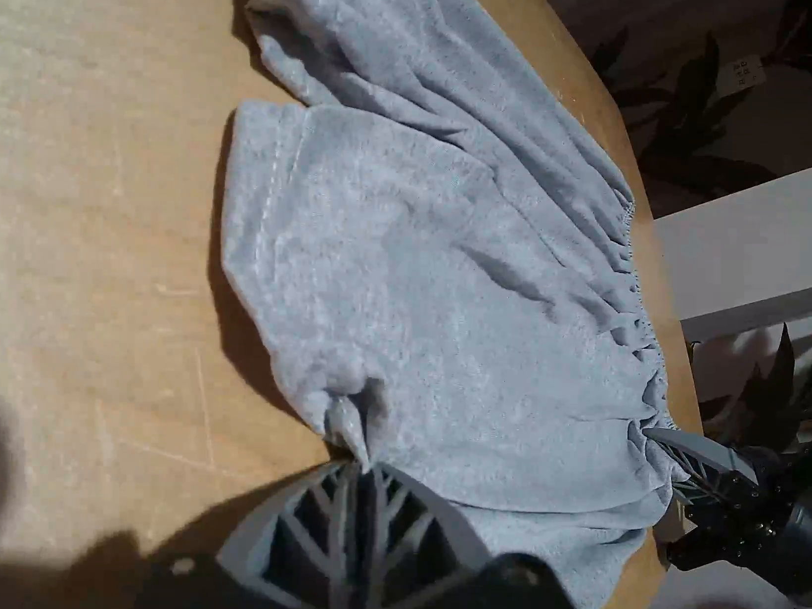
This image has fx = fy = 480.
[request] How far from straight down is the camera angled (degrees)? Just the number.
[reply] 54
